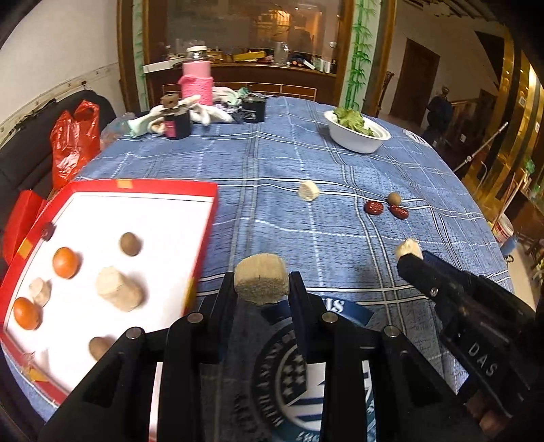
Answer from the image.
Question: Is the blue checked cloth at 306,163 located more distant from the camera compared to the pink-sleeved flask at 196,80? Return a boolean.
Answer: False

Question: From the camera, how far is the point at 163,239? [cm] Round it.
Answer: Roughly 20 cm.

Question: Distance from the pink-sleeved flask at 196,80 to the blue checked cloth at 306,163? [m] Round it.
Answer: Roughly 0.34 m.

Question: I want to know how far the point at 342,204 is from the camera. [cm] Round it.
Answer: Roughly 27 cm.

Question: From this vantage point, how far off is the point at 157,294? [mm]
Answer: Roughly 159 mm.

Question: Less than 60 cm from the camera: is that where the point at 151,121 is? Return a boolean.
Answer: True

